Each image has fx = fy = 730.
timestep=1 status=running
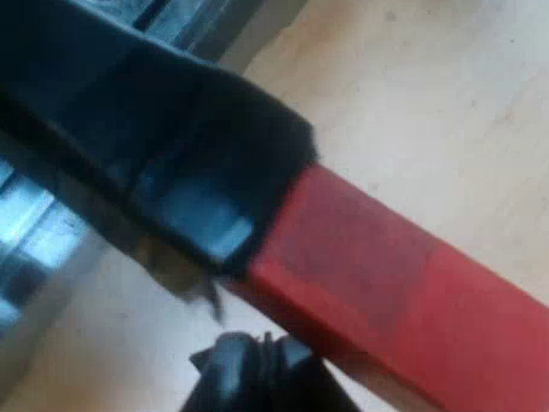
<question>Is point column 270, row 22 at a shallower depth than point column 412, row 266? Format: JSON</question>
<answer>{"result": false}</answer>
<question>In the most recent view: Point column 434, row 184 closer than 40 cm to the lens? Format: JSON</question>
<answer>{"result": true}</answer>
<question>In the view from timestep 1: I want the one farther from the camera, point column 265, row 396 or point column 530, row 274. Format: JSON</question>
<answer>{"result": "point column 530, row 274"}</answer>
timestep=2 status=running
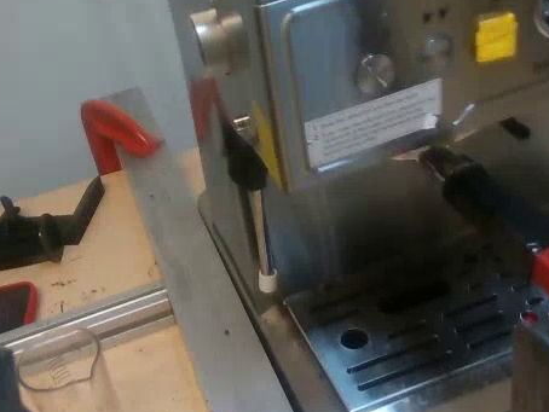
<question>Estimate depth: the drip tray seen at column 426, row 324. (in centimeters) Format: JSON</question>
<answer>{"result_cm": 50.5}</answer>
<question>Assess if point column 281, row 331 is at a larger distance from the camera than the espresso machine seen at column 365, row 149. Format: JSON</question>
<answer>{"result": true}</answer>
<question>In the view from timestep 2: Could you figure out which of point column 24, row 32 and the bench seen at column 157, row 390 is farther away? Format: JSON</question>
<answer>{"result": "point column 24, row 32"}</answer>
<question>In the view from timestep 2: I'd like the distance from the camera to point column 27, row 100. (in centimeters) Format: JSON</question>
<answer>{"result_cm": 95.7}</answer>
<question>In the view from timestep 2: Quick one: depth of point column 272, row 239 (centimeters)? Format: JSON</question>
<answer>{"result_cm": 51.6}</answer>
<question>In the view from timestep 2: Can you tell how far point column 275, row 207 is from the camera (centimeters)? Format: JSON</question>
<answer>{"result_cm": 50.3}</answer>
